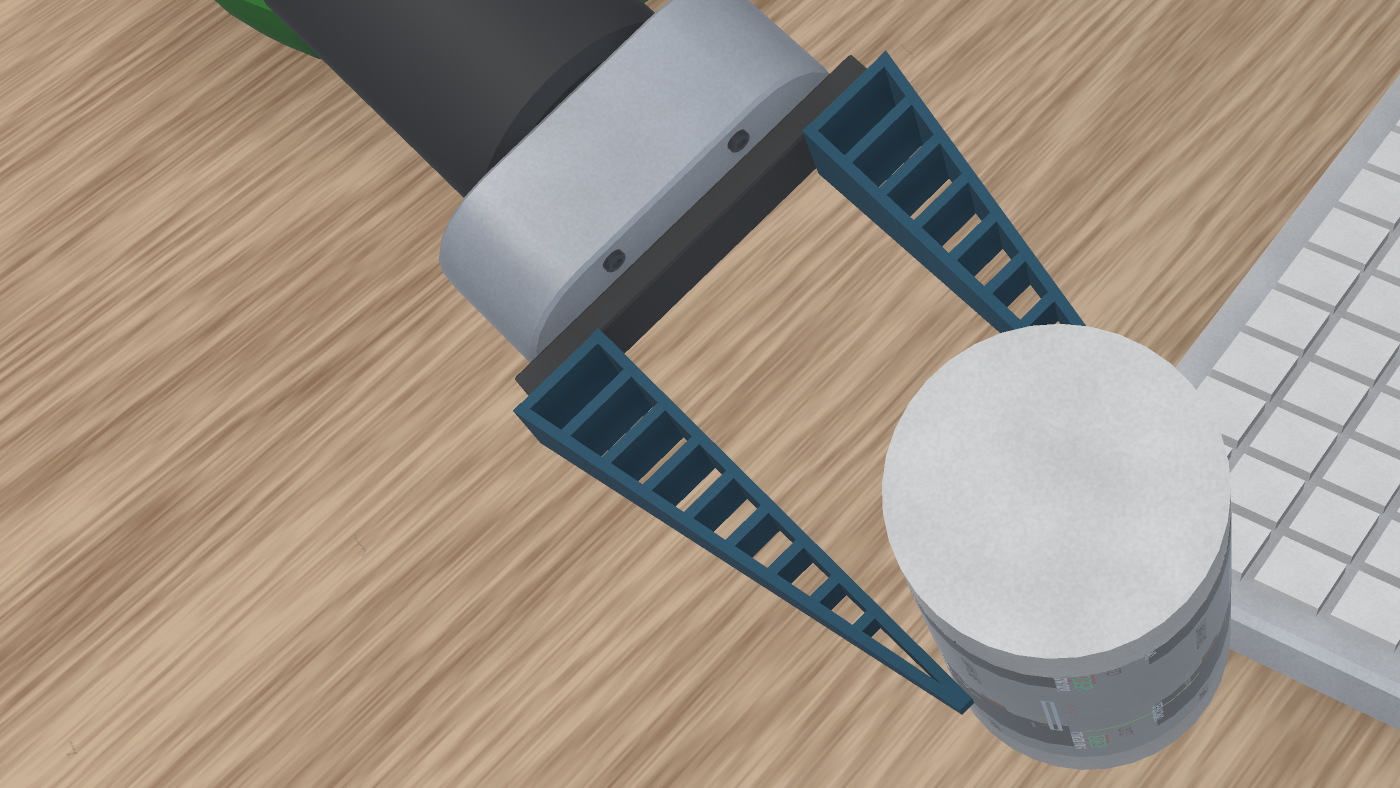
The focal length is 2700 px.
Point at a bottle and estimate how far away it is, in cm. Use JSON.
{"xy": [1067, 540], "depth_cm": 43.4}
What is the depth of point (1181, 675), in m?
0.475
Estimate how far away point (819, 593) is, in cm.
51.2
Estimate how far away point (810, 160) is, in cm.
54.8
